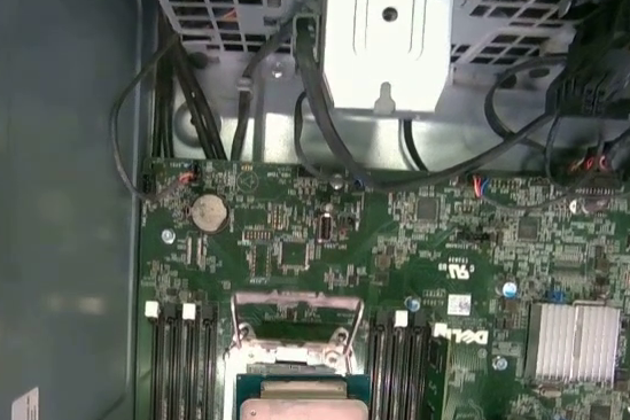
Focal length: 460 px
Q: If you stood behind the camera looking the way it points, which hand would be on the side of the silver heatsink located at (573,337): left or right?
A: right
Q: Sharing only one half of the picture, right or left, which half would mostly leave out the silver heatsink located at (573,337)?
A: left
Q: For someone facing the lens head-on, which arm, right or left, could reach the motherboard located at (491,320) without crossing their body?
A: left
